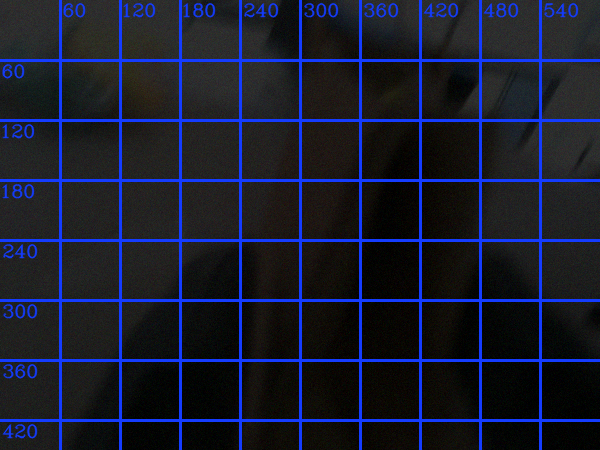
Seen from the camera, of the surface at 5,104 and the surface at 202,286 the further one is the surface at 5,104.
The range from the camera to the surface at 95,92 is 30.6 cm.
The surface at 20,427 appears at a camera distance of 12.8 cm.
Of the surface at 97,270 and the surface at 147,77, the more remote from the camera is the surface at 147,77.
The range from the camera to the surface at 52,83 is 30.9 cm.
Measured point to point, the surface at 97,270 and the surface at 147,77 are 22.3 cm apart.
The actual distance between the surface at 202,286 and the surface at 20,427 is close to 11.8 cm.
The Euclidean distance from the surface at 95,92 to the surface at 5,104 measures 11.7 cm.
